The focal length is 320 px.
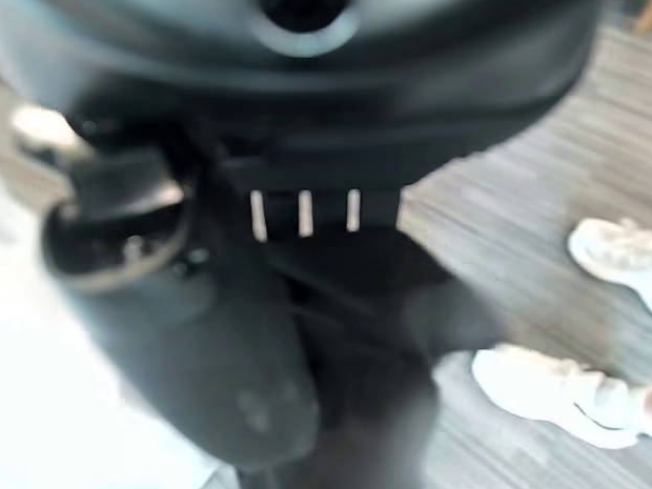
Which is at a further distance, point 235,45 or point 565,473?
point 565,473

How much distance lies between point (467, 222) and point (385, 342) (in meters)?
0.673

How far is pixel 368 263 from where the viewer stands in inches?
3.57

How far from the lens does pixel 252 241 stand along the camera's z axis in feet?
0.235

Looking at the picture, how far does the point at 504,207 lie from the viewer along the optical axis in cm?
69.1

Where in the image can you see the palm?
(348, 309)

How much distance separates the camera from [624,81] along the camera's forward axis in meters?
0.772

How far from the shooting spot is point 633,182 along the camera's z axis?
665 mm

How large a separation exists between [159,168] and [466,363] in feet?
2.104

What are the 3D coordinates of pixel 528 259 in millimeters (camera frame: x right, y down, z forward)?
(405, 30, 634)

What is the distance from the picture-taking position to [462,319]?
93 millimetres

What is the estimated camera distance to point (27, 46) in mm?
46

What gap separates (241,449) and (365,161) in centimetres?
7.9

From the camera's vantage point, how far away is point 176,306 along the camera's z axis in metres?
0.060

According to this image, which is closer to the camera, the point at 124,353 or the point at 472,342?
the point at 124,353

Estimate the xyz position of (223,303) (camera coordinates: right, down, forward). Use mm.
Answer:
(-21, 12, 65)

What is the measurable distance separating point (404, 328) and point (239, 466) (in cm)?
6.0

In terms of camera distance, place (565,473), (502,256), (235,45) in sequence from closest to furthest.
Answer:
(235,45) → (565,473) → (502,256)
